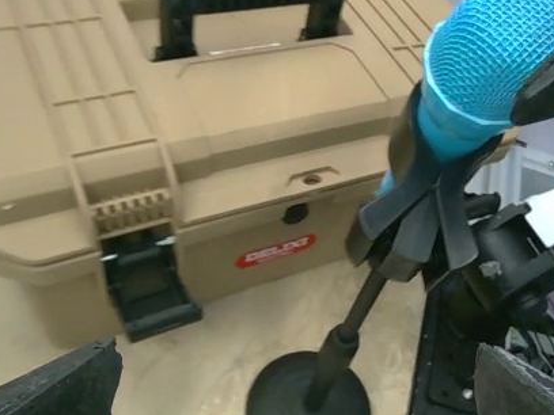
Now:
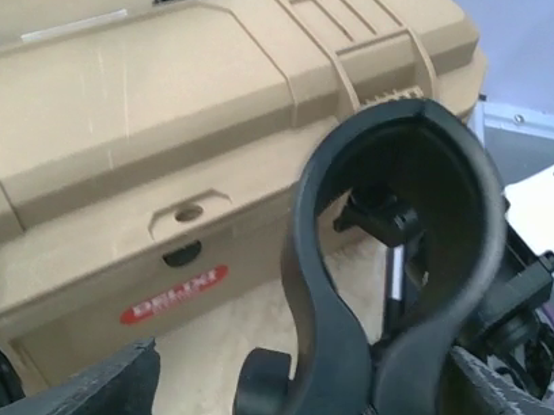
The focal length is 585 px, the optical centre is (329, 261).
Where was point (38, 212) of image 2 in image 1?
[223, 162]
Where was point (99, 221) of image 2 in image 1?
[257, 175]
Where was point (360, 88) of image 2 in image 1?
hidden
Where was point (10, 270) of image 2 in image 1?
[200, 196]
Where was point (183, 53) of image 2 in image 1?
[321, 75]
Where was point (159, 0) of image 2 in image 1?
[303, 39]
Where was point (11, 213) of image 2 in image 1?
[209, 159]
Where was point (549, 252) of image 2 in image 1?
out of view
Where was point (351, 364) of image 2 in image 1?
[446, 204]
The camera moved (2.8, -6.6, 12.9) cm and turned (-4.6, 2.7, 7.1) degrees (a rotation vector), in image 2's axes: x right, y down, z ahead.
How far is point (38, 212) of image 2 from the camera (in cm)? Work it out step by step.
Match in image 1: (223, 162)
Lens distortion: small
Corrected for the turn = (223, 162) rotated by (4.6, -2.7, -7.1) degrees = (178, 128)
Shift in x = 178 − 38 = 140 px
Pixels from centre = 178 − 329 = -151 px
Depth = (focal length × move right − pixels from centre × move ahead) / shift = (585 × 2.8 − (-151) × 12.9) / 140 = (1638 − (-1947.9)) / 140 = 3585.9 / 140 = 25.6 cm
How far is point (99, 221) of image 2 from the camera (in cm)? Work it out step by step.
Match in image 1: (257, 175)
Lens distortion: small
Corrected for the turn = (257, 175) rotated by (4.6, -2.7, -7.1) degrees = (214, 137)
Shift in x = 214 − 99 = 115 px
Pixels from centre = 214 − 329 = -115 px
Depth = (focal length × move right − pixels from centre × move ahead) / shift = (585 × 2.8 − (-115) × 12.9) / 115 = (1638 − (-1483.5)) / 115 = 3121.5 / 115 = 27.1 cm
